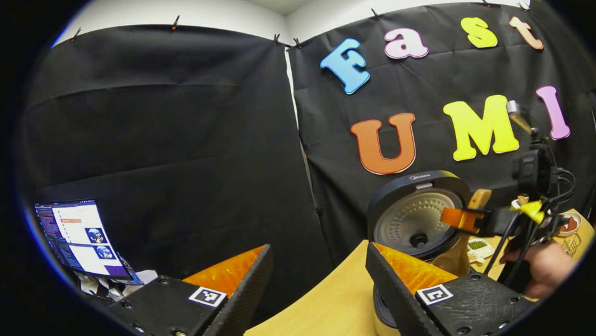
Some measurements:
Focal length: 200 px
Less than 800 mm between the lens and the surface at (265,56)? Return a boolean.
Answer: False
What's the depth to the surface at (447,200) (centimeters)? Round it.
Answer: 29 cm.
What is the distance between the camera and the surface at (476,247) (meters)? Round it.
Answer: 0.41 m.
